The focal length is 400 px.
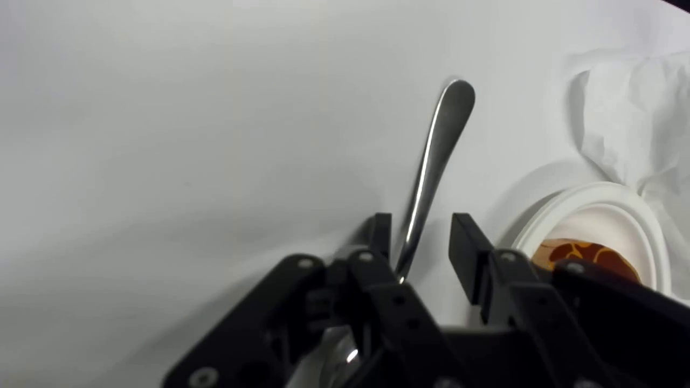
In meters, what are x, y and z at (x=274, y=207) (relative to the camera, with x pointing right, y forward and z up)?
(-0.029, 0.156, -0.005)

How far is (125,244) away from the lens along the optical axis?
136mm

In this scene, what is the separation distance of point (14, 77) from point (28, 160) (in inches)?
0.98

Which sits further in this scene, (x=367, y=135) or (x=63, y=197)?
(x=367, y=135)

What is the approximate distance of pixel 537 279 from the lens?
0.113 meters

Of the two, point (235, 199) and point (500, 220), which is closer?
point (235, 199)

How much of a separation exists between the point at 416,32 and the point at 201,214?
119 mm

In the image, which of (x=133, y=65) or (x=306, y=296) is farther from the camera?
(x=133, y=65)

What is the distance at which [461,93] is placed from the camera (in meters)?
0.188

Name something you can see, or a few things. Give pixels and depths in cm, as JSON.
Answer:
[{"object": "tabletop", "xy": [162, 135], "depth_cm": 13.8}, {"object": "spoon", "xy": [430, 172], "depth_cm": 18.5}, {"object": "plate", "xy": [598, 194], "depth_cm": 21.5}]

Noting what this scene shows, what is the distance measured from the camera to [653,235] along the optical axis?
243 millimetres

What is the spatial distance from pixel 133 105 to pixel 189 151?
0.023 m

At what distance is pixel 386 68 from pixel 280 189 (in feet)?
0.228

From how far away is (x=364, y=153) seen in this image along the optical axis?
0.558ft

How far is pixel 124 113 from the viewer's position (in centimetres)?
13.2

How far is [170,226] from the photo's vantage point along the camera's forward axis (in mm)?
141

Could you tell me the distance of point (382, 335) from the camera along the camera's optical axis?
3.65 inches

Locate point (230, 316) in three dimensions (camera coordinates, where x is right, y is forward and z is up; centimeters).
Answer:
(-2.9, 9.8, -3.0)
